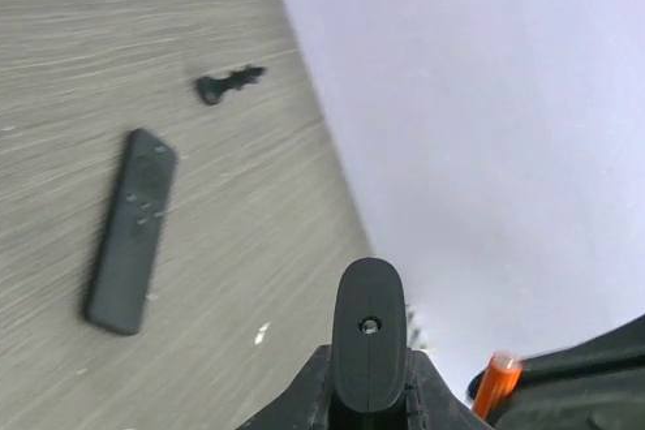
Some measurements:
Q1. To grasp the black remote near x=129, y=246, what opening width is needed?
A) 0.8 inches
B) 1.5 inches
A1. B

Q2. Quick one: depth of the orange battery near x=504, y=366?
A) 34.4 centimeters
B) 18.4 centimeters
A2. B

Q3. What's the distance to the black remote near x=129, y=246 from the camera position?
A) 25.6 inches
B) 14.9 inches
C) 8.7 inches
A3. B

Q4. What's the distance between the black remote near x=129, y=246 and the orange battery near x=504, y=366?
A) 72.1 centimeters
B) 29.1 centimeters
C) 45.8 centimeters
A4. B

